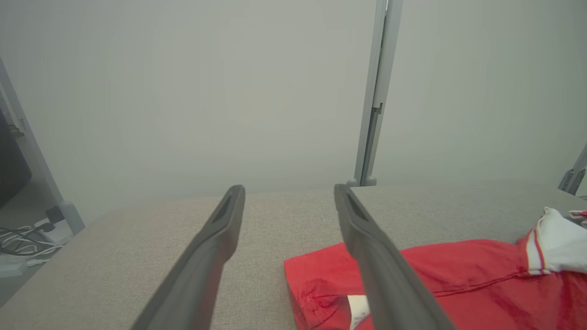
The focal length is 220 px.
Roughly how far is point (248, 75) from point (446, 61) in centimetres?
60.3

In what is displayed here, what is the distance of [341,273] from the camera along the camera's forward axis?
230 millimetres

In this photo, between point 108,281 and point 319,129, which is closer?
point 108,281

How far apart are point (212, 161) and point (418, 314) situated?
2.373 feet

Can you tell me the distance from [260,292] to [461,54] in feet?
2.806

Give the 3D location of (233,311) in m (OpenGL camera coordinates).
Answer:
(-0.064, -0.148, -0.241)

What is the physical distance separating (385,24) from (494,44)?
1.211 ft

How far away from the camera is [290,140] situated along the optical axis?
716 mm

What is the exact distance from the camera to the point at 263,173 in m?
0.755

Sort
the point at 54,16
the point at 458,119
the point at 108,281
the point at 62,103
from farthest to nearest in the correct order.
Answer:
1. the point at 458,119
2. the point at 62,103
3. the point at 54,16
4. the point at 108,281

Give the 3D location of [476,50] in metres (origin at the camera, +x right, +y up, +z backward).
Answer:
(0.566, 0.388, -0.663)

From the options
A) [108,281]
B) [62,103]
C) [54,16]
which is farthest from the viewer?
[62,103]

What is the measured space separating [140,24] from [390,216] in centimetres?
71.6

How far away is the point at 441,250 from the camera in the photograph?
263 mm

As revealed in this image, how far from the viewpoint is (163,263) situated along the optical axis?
1.002 ft

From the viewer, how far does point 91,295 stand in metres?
0.262

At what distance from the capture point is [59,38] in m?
0.514

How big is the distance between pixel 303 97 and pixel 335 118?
122 mm

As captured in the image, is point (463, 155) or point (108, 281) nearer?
point (108, 281)

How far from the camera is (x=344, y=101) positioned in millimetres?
687

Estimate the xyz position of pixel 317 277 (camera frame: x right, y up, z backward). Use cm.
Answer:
(2.5, -10.5, -23.1)

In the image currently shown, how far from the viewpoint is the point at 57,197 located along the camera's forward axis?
0.689 meters

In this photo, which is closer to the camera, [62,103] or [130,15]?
[130,15]
